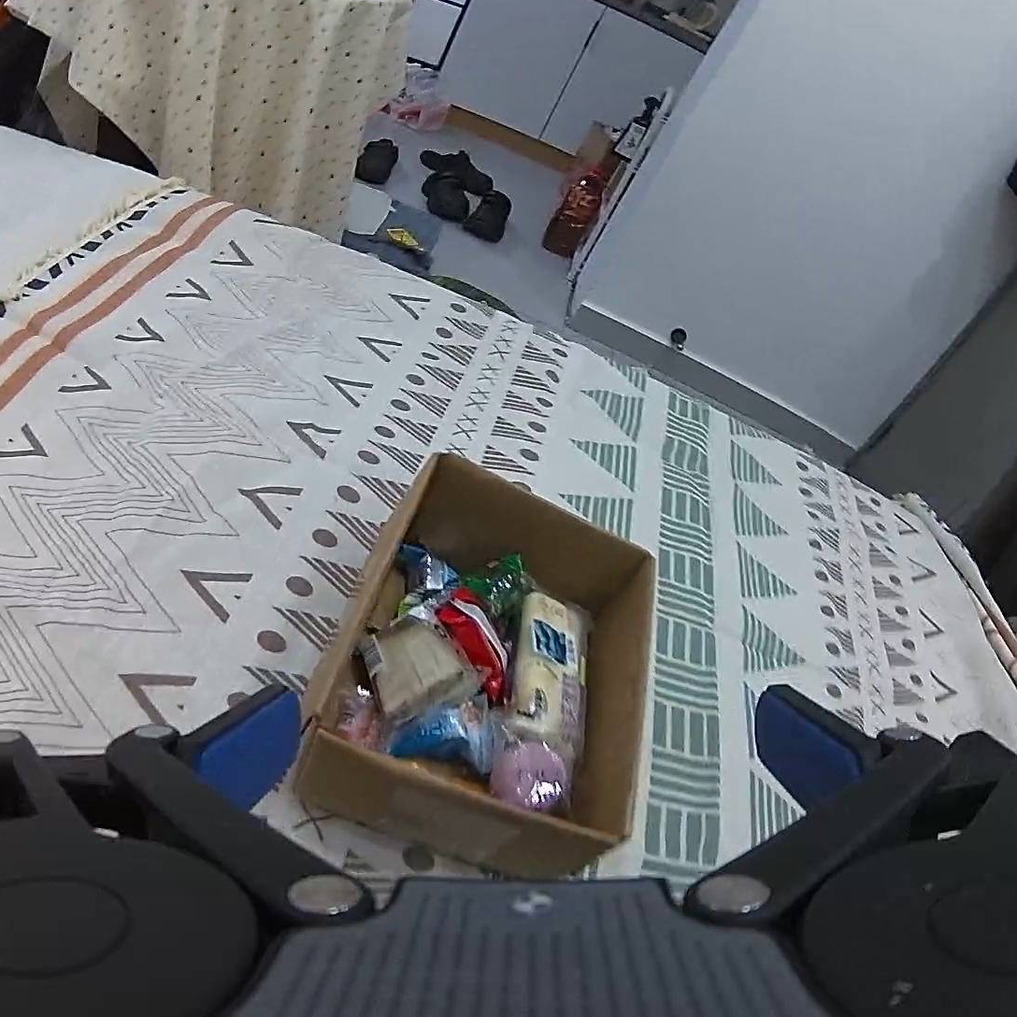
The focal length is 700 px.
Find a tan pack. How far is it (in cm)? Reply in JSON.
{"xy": [420, 664], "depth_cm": 35.3}
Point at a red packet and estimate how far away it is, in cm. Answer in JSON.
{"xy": [476, 636], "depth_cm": 38.2}
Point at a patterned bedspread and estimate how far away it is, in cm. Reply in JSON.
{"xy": [68, 461], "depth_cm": 39.7}
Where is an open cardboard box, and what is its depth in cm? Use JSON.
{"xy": [620, 649], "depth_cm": 40.0}
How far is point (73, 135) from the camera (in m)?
0.905
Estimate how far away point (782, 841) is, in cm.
6.8
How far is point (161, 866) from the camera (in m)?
0.057
